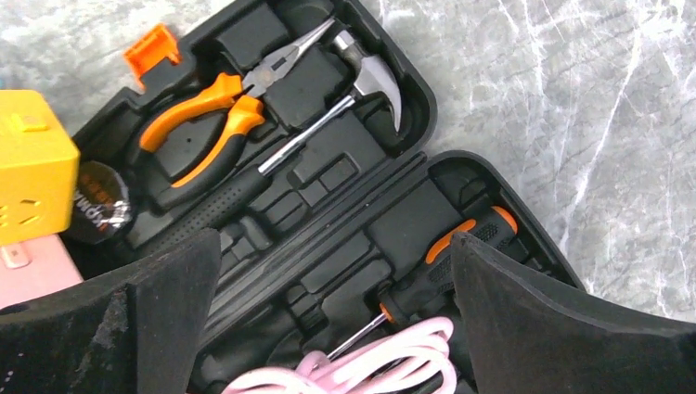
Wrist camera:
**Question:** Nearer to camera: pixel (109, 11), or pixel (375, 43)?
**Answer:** pixel (375, 43)

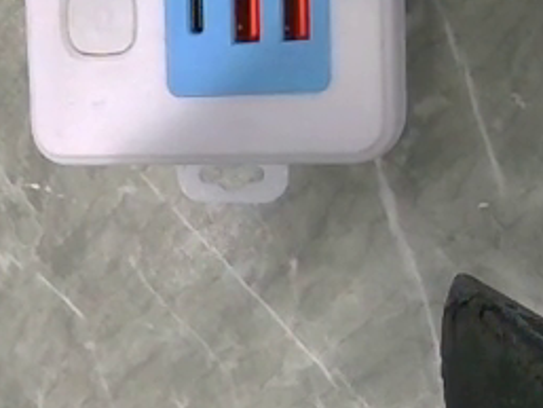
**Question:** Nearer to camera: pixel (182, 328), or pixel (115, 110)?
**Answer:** pixel (115, 110)

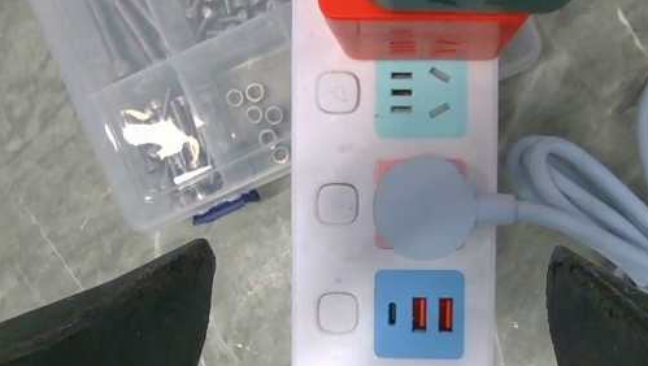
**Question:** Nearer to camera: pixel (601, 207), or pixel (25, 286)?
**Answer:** pixel (601, 207)

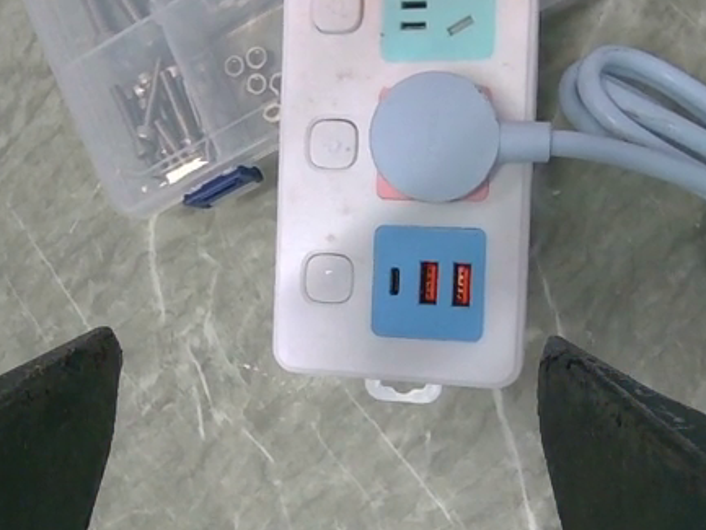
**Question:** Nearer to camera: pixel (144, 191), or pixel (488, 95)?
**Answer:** pixel (488, 95)

